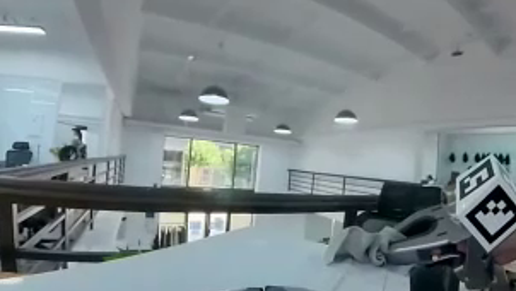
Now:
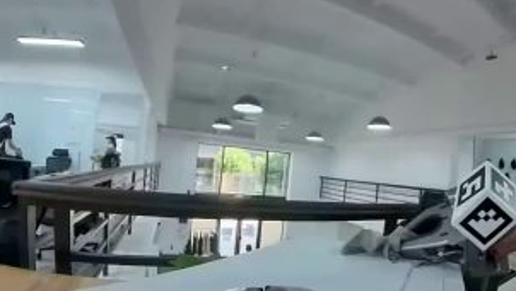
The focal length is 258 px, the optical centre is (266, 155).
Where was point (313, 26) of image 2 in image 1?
[281, 18]
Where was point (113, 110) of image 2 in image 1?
[75, 101]
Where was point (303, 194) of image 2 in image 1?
[271, 186]
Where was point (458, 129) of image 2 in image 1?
[423, 123]
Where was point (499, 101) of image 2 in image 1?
[464, 97]
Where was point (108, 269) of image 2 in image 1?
[67, 266]
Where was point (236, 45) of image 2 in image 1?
[203, 35]
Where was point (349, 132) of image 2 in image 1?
[316, 125]
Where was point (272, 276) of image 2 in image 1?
[185, 273]
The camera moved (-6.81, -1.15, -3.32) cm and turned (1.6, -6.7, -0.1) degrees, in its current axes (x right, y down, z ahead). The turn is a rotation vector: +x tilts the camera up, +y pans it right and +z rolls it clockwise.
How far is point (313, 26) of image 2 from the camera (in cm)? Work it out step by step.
Match in image 1: (281, 18)
Lens distortion: too large to triangulate
Estimated depth ≈ 417.4 cm
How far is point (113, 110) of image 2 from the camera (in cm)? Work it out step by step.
Match in image 1: (75, 101)
Lens distortion: too large to triangulate
Estimated depth ≈ 468.1 cm
